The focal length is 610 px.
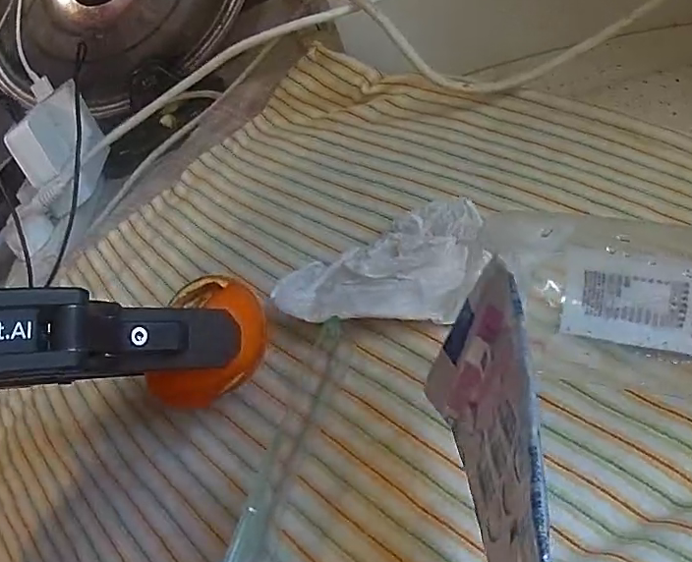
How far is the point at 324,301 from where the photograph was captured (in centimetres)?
25.5

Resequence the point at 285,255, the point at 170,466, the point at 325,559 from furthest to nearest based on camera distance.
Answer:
the point at 285,255, the point at 170,466, the point at 325,559

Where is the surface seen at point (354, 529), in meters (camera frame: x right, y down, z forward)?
(0.001, 0.078, 0.183)

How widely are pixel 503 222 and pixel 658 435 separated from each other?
0.277ft

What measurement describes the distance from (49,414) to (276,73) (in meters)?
0.277

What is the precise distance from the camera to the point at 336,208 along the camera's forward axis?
319 mm

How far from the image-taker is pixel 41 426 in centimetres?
29.4

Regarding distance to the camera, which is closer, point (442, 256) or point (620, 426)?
point (620, 426)

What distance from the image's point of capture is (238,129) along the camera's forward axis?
0.436 meters

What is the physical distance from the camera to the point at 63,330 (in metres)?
0.131

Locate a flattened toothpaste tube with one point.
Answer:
(508,458)

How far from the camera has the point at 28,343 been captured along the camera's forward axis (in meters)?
0.125

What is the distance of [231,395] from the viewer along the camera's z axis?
251mm

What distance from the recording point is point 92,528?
23.1 centimetres

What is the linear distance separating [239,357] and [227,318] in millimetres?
14

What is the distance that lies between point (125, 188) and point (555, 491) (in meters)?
0.422

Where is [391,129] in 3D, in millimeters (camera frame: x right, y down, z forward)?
(23, -93, 363)

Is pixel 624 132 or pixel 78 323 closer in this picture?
pixel 78 323

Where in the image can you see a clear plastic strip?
(248, 556)
